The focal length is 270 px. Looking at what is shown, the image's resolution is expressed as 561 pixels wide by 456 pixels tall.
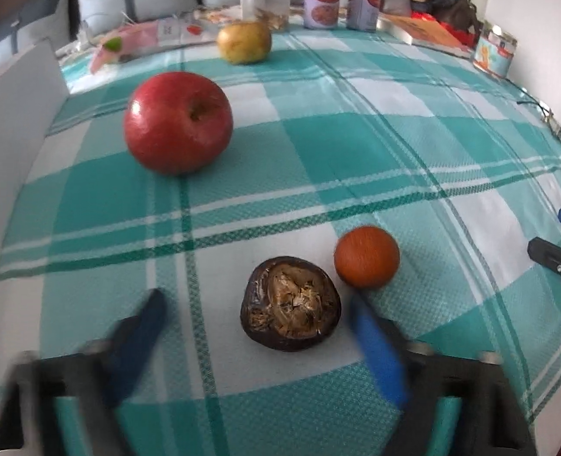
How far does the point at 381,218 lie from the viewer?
15.2 centimetres

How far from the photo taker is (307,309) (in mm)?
97

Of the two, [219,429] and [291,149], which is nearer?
[219,429]

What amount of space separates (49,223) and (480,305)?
28.7 centimetres

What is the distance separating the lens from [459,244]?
14.4 centimetres

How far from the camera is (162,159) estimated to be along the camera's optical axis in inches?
5.44

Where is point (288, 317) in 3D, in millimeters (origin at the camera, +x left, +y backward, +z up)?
(-4, -98, -34)

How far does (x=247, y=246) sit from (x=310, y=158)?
0.078m

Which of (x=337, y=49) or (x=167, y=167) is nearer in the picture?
(x=167, y=167)

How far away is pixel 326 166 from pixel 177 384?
0.154 metres

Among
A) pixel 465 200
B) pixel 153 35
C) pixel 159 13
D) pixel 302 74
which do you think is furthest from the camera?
pixel 159 13

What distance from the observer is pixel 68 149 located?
18.4cm

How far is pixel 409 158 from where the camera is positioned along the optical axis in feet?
0.610

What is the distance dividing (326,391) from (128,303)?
104 millimetres

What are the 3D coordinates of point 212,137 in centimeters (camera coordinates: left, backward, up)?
(3.9, -14.6, 5.2)

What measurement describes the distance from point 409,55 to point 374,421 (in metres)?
0.489

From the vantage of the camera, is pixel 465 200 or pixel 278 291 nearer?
pixel 278 291

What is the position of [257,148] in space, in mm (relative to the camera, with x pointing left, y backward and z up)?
(15, -183, 56)

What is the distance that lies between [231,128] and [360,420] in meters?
0.175

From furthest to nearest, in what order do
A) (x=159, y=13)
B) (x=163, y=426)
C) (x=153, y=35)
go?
(x=159, y=13), (x=153, y=35), (x=163, y=426)

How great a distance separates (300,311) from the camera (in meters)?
0.097

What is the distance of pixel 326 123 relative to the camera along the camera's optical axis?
20.3cm

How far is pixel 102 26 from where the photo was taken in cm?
69.0
